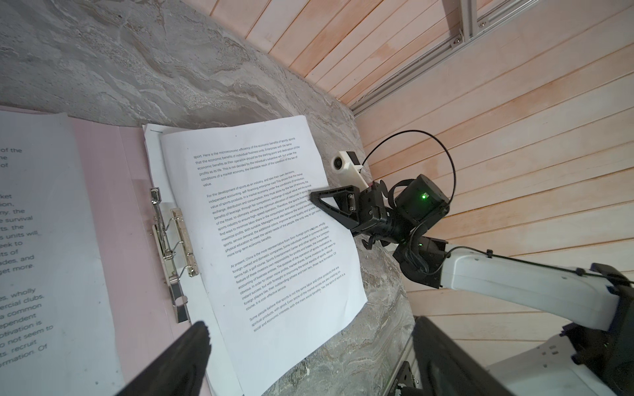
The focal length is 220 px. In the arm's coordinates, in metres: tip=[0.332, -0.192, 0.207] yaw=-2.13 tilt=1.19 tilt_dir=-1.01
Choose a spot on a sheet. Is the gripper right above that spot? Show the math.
Sheet: at (276, 253)
Going straight down, the gripper lands at: (156, 338)
Offset right in the image ≈ 0.104 m
Offset up in the image ≈ 0.091 m
Image right, in the arm's axes = (cos(yaw), sin(yaw)) = (cos(-2.13), sin(-2.13)) = (-0.531, -0.848)
Image up, in the arm's axes = (-sin(yaw), cos(yaw)) = (0.848, -0.531)
Move = offset right × image right + offset up × image up = 0.104 × (-0.531, -0.848) + 0.091 × (0.848, -0.531) = (0.022, -0.137) m
New position = tip + move = (0.332, -0.192) + (0.022, -0.137) = (0.354, -0.329) m
Length of the move = √(0.022² + (-0.137)²) = 0.139 m
Lined up (within 0.02 m)? 0.139 ≥ 0.02, so no
